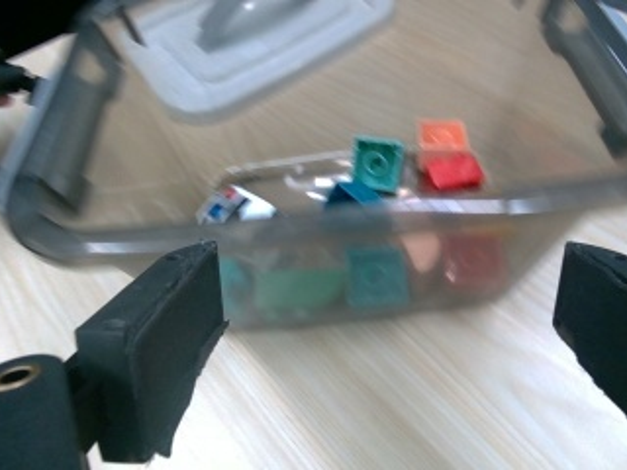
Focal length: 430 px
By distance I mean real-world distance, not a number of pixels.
distance from pixel (506,102) to pixel (383,44) is roughly 168 mm
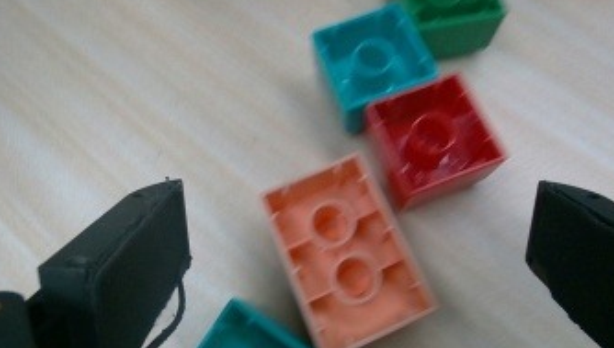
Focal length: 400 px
distance from pixel (17,133) to pixel (331,334) is roughly 141 mm
